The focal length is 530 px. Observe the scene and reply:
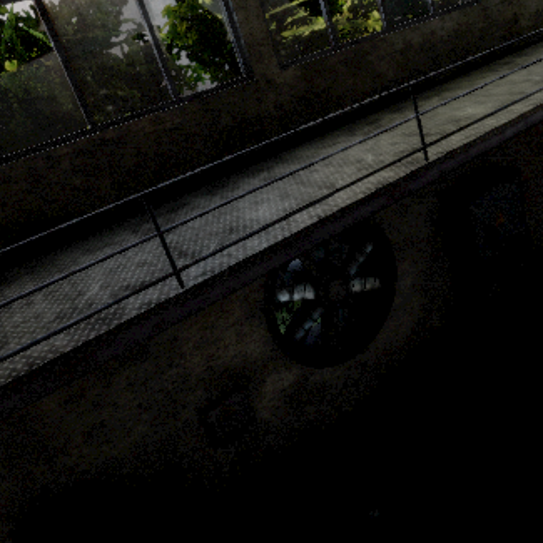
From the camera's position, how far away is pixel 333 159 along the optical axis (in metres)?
5.42

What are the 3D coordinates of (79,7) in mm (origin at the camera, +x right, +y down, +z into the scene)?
(-6494, -9088, 18608)

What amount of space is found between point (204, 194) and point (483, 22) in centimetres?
532

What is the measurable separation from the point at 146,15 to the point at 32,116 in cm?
1327

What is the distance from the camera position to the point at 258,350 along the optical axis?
6904mm

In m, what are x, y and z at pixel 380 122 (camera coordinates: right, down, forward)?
(1.36, -1.83, 6.38)

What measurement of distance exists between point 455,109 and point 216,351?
400 centimetres

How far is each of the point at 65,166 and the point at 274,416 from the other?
4051 millimetres

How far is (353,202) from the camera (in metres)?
4.04

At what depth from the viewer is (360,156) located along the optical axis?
522 centimetres

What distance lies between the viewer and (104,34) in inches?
724

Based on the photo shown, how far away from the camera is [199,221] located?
4.86 metres

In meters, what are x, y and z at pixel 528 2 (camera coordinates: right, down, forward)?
(4.22, -4.39, 8.09)

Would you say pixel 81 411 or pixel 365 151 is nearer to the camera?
pixel 365 151

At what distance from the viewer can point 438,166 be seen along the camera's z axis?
15.0ft

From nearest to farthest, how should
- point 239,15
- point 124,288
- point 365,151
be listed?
point 124,288, point 365,151, point 239,15

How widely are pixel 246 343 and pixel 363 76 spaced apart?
3782mm

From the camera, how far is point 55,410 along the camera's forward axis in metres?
5.84

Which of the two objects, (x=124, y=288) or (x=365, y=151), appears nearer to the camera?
(x=124, y=288)

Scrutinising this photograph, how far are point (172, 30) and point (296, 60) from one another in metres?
8.58

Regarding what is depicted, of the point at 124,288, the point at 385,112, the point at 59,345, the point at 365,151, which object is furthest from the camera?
the point at 385,112

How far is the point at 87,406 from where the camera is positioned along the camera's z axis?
5998 mm
